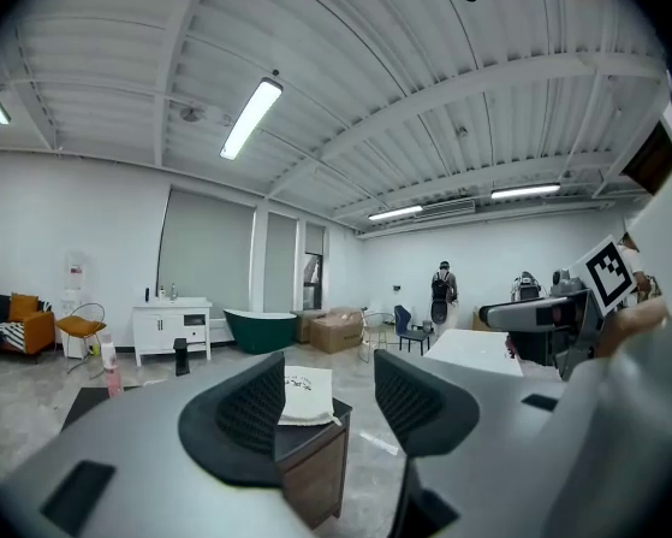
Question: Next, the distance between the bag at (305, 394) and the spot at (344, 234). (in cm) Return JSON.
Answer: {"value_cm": 455}

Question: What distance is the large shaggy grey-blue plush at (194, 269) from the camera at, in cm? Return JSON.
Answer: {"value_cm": null}

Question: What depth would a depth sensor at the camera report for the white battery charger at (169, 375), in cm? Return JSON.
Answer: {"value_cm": null}

